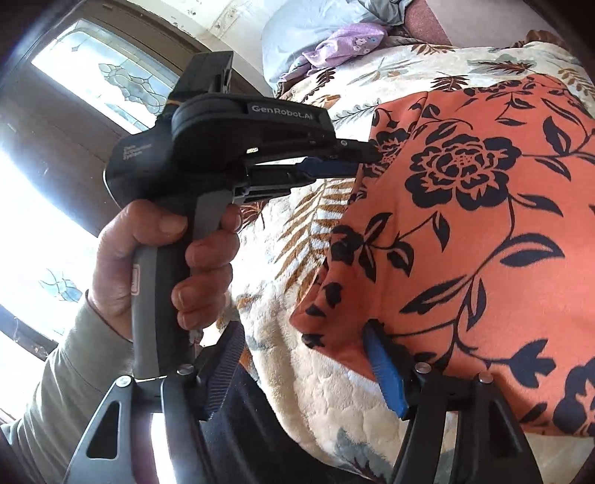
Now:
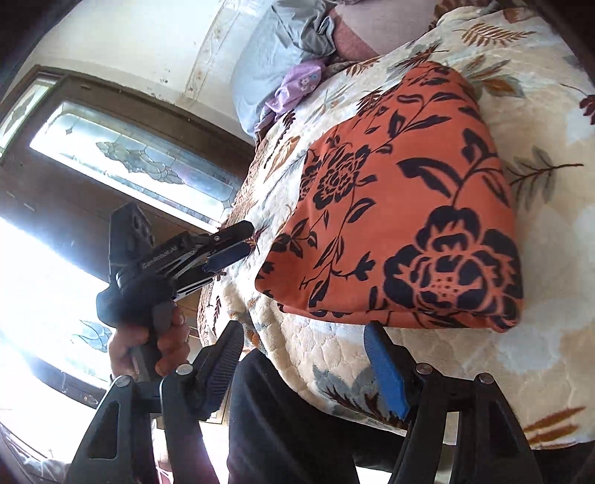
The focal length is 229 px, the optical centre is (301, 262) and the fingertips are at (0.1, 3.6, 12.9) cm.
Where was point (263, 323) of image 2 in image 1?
[263, 342]
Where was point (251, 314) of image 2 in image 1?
[243, 318]
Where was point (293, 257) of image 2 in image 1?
[361, 276]
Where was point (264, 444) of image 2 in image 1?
out of view
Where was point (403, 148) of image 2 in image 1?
[589, 184]
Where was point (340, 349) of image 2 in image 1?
[397, 426]
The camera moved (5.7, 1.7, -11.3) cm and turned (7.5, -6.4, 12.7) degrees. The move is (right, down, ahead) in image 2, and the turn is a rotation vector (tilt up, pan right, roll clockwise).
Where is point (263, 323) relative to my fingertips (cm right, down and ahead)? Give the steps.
Same point in image 1: (263, 342)
Lens distortion: small
Corrected for the turn = (263, 342) rotated by (-7.5, 6.4, -12.7) degrees = (310, 380)
Shift in y = 380 - 323 = 57 px
Pixels from centre = 380 - 262 = 118 px
Depth = (focal length * move down - pixels from centre * move ahead) / shift = (229 * 1.7 - 118 * (-11.3)) / 57 = (389.3 - (-1333.4)) / 57 = 1722.7 / 57 = 30.2 cm
Right of the camera ≈ -5.2 cm
Down from the camera ≈ 8.4 cm
Offset = (right, down, depth) - fingertips = (-5.2, 8.4, 30.2) - (0.1, 3.6, 12.9) = (-5.3, 4.8, 17.3) cm
Between the fingers? no
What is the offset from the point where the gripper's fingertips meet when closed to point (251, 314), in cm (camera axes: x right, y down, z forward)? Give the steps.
Same point in image 1: (243, 318)
Lens distortion: small
Corrected for the turn = (243, 318) rotated by (-7.5, 6.4, -12.7) degrees = (285, 358)
Shift in y = 358 - 314 = 44 px
Pixels from centre = 358 - 262 = 96 px
Depth = (focal length * move down - pixels from centre * move ahead) / shift = (229 * 1.7 - 96 * (-11.3)) / 44 = (389.3 - (-1084.8)) / 44 = 1474.1 / 44 = 33.5 cm
Right of the camera ≈ -7.5 cm
Down from the camera ≈ 7.8 cm
Offset = (right, down, depth) - fingertips = (-7.5, 7.8, 33.5) - (0.1, 3.6, 12.9) = (-7.6, 4.2, 20.6) cm
Between the fingers? no
